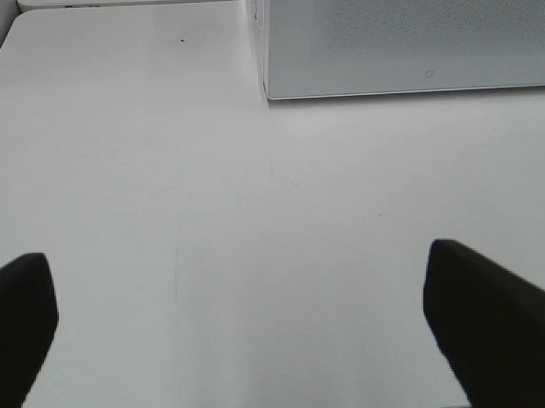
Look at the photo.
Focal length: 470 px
Which side of the fingers is the white microwave at (345, 31) on, and how far over in centimeters?
right by 10.9 cm
I'm the arm. In my wrist camera, how far is the white microwave at (345, 31) above or below where I'm pointing in centimeters?
up by 4.1 cm
how much further forward from the gripper tips to the white microwave at (345, 31)
I need it in centimeters.
38.8 cm
